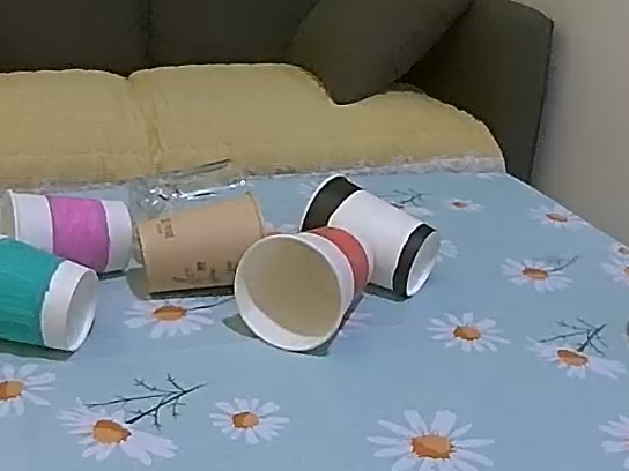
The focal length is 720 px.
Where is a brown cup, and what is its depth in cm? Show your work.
Position in the image: (198, 244)
Edge pixels: (200, 206), (205, 292)
Apparent size = √((205 - 200)² + (292 - 206)²) = 86 px
True size ≈ 6.1 cm
Distance = focal length × true size / apparent size = 720 × 6.1 / 86 = 51.1 cm
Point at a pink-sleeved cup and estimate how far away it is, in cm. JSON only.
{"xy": [71, 229], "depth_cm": 48.6}
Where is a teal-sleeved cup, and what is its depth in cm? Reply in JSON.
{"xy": [19, 286], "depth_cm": 40.4}
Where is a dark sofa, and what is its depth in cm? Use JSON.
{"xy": [134, 59], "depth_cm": 141.2}
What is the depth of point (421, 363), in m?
0.456
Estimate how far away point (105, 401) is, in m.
0.393
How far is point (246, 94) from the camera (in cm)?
119.9
